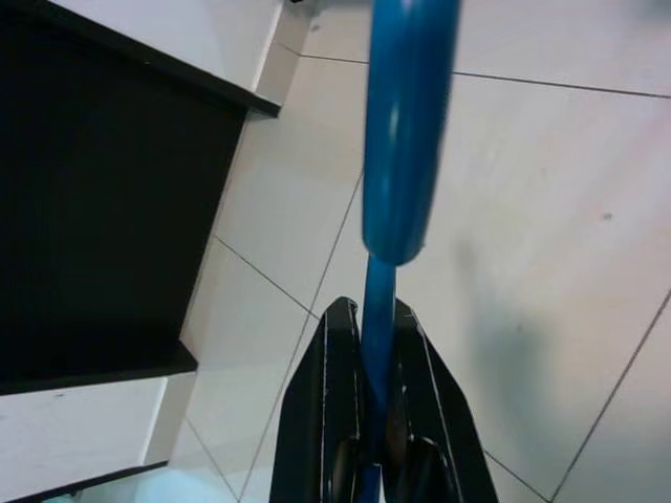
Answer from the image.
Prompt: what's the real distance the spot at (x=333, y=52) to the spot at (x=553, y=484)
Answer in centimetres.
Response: 94.0 centimetres

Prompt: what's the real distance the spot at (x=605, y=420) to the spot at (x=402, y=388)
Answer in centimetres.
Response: 63.7 centimetres

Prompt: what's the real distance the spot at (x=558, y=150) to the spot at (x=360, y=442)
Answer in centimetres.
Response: 69.3 centimetres

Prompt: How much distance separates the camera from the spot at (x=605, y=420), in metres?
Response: 0.565 metres

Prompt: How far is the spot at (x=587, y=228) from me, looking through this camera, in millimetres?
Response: 606 millimetres

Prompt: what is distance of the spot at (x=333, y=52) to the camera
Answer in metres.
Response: 0.993 metres

